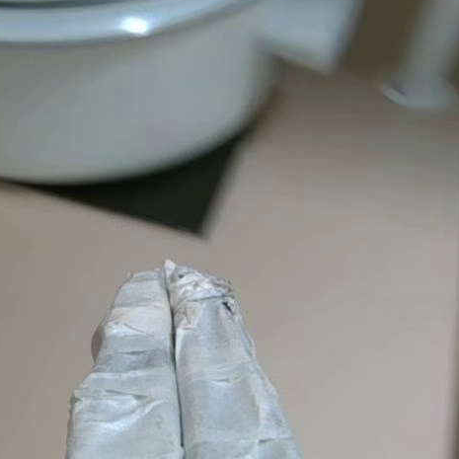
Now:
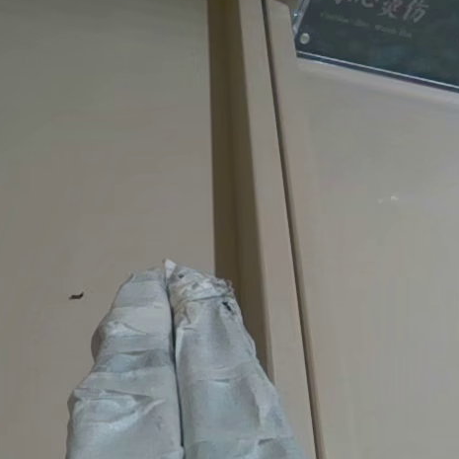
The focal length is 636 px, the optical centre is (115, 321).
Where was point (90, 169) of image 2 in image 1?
[333, 366]
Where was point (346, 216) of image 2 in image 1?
out of view
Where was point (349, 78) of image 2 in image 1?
out of view
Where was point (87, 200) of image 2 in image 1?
[327, 401]
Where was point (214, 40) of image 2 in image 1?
out of view
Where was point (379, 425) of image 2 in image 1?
out of view
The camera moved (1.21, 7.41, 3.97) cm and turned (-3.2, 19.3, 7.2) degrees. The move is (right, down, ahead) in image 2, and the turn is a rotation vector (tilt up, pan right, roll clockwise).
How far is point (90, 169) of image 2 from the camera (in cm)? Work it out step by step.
Match in image 1: (333, 366)
Lens distortion: small
With the camera's turn undone = (333, 366) rotated by (3.2, -19.3, -7.2) degrees = (113, 316)
Disparity in y = 316 - 169 = 147 px
Pixels from centre = 316 - 321 = -5 px
Depth = (focal length * move down - pixels from centre * move ahead) / disparity = (636 * 7.41 - (-5) * 3.97) / 147 = (4712.76 - (-19.85)) / 147 = 4732.61 / 147 = 32.2 cm
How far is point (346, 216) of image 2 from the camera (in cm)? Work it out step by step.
Match in image 1: out of view, so can't triangulate
Estimated depth ~ 32.9 cm
